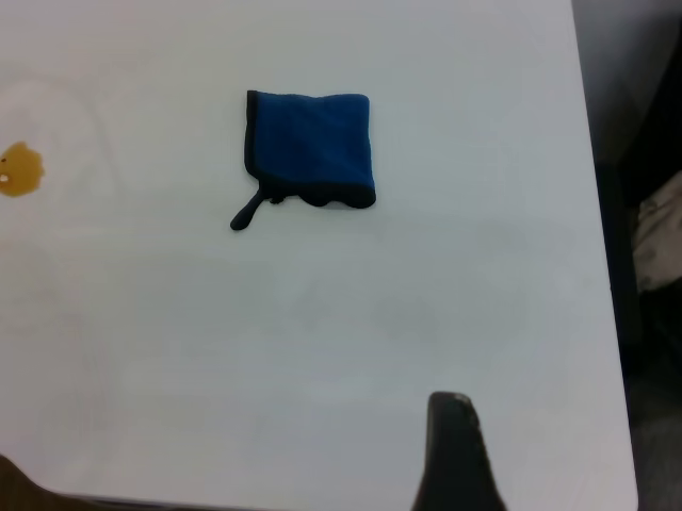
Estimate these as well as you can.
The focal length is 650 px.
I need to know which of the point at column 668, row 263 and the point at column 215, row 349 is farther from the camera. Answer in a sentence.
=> The point at column 668, row 263 is deeper.
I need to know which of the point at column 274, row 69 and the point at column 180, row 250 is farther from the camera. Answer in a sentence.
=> The point at column 274, row 69 is deeper.
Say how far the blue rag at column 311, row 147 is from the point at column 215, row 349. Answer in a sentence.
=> I get 19.8cm.
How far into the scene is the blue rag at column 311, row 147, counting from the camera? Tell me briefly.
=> 57.2cm, roughly.
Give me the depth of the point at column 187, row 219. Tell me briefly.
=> 54.6cm, roughly.
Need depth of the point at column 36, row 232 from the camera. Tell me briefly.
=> Depth: 53.6cm.
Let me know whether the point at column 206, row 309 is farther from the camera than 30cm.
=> Yep.
